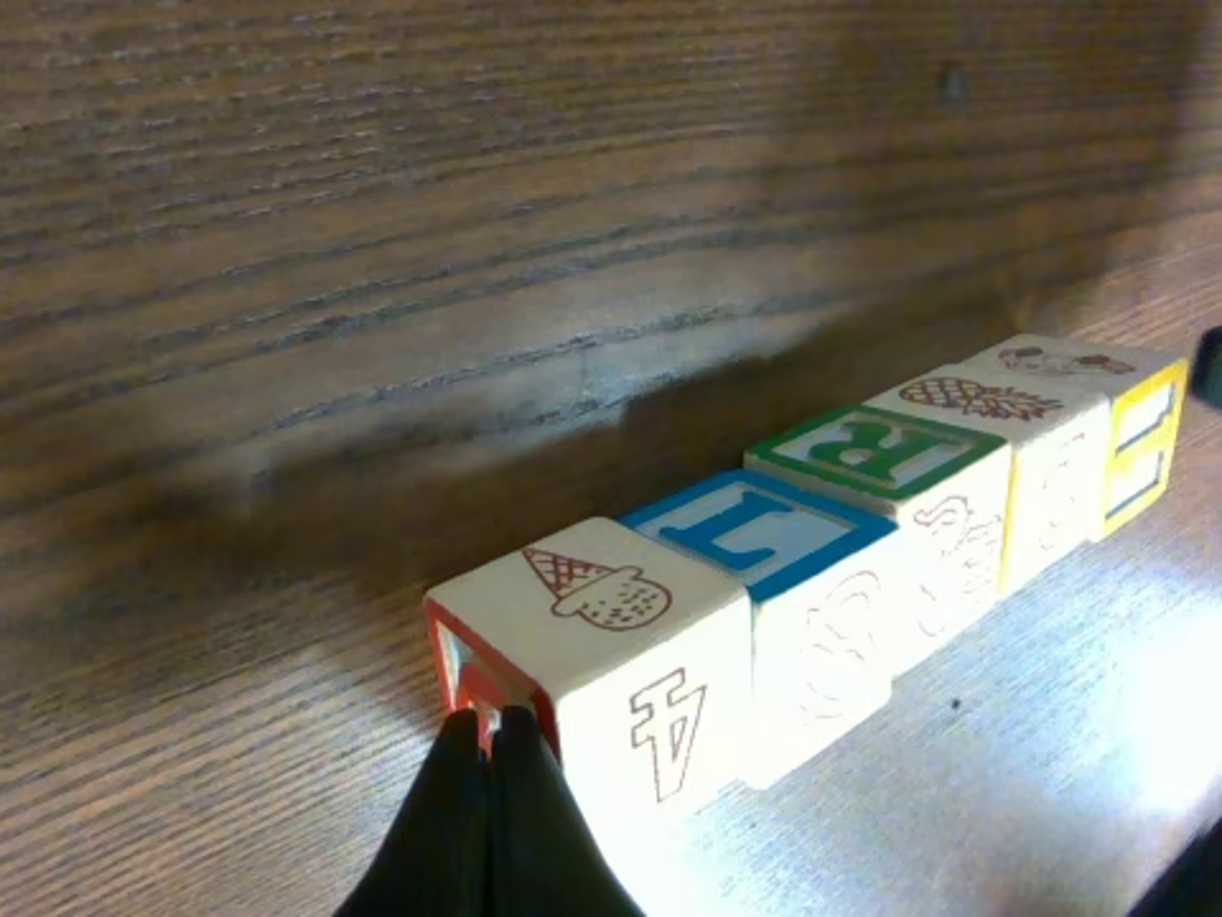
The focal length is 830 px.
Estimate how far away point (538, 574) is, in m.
0.11
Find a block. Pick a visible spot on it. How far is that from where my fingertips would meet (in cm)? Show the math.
Where the fingertips would meet: at (487, 753), depth ≈ 9.5 cm
Block: at (915, 469), depth ≈ 12.4 cm
Forward = object depth − fingertip depth = 12.4 − 9.5 = 2.9 cm
Right of the fingertips ≈ 6.4 cm
Down from the fingertips ≈ -3.2 cm
Distance = √(forward² + right² + down²) = √(2.9² + 6.4² + (-3.2)²) = 7.7 cm
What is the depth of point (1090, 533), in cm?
15.2
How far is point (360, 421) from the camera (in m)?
0.10
